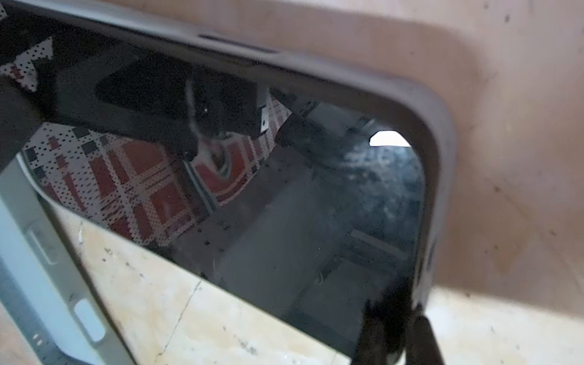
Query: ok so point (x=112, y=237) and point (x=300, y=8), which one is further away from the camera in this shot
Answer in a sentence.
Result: I think point (x=112, y=237).
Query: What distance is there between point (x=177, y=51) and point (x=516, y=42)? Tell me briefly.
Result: 72 mm
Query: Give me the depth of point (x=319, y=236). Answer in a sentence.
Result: Its depth is about 98 mm.
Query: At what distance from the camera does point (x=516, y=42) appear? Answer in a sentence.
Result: It's about 62 mm away.
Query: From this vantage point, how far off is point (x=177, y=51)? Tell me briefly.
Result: Looks like 94 mm.
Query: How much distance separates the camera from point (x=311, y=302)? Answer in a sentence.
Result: The camera is 113 mm from point (x=311, y=302).
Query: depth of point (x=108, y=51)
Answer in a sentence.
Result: Point (x=108, y=51) sits about 107 mm away.
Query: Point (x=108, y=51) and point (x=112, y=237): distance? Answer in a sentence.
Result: It's about 96 mm.
